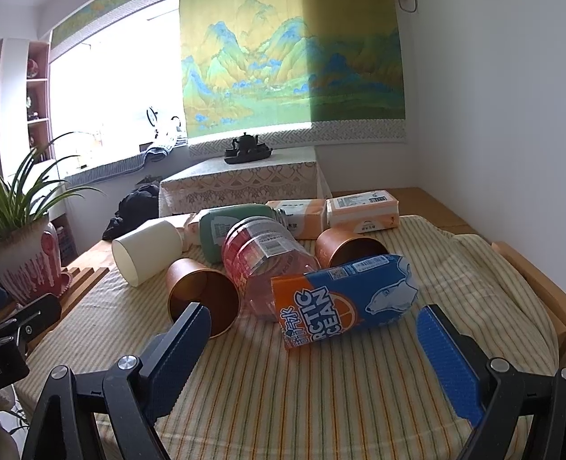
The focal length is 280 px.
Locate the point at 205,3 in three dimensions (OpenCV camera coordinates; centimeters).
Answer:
(-58.2, -152.6, 135.3)

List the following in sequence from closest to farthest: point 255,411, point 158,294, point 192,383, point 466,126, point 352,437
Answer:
1. point 352,437
2. point 255,411
3. point 192,383
4. point 158,294
5. point 466,126

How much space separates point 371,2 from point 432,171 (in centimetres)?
120.5

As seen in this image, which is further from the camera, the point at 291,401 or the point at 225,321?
the point at 225,321

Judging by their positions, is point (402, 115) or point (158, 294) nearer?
point (158, 294)

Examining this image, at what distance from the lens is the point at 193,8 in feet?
4.494

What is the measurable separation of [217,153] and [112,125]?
1.613 metres

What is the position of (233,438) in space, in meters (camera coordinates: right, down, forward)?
(-0.040, 0.147, 0.153)

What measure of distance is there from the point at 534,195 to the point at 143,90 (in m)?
2.944

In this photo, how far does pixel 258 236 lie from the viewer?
27.8cm

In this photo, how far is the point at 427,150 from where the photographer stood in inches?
58.31

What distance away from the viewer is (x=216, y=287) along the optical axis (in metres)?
0.272

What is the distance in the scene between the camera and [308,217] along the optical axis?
0.430m

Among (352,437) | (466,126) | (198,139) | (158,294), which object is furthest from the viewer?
(198,139)

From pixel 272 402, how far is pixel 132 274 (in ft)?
0.893

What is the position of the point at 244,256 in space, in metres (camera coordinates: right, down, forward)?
(-0.037, 0.026, 0.266)

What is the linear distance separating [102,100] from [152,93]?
676mm

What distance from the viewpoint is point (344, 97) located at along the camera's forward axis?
1561 mm

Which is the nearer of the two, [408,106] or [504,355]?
[504,355]

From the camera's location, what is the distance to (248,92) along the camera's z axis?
1605mm

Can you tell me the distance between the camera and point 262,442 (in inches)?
5.87

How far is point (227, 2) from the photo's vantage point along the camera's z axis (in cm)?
134.8

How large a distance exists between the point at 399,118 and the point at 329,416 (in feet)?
5.880
